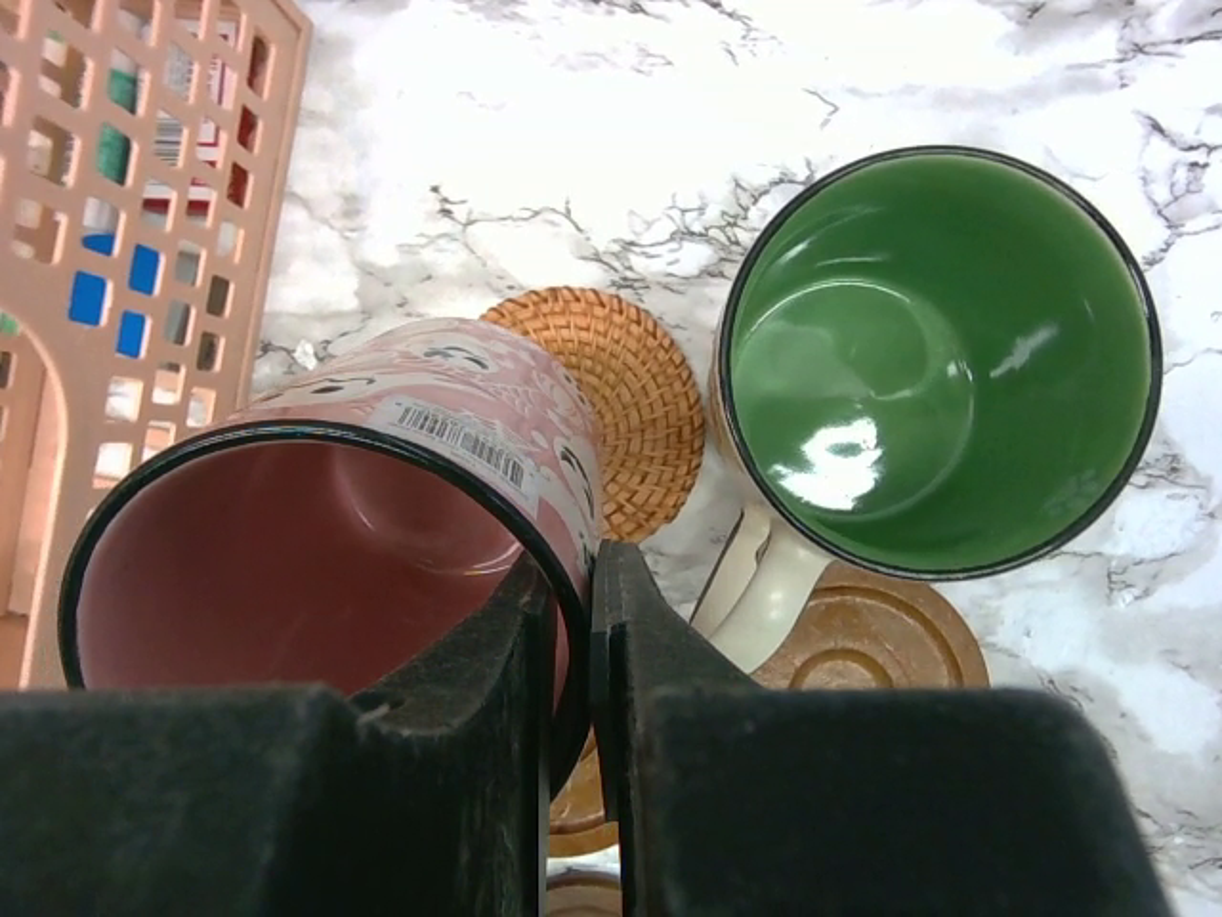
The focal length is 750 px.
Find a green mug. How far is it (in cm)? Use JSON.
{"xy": [936, 381], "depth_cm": 27.2}
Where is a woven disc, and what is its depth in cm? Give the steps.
Location: (631, 367)
Opposite edges: (556, 286), (679, 511)
Size in pixels = √((679 − 556)² + (511 − 286)²) = 256 px
Real size ≈ 9.8 cm
Distance = focal length × real size / size in pixels = 750 × 9.8 / 256 = 28.7 cm
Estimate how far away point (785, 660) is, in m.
0.284
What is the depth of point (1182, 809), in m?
0.286
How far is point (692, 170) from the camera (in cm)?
29.1
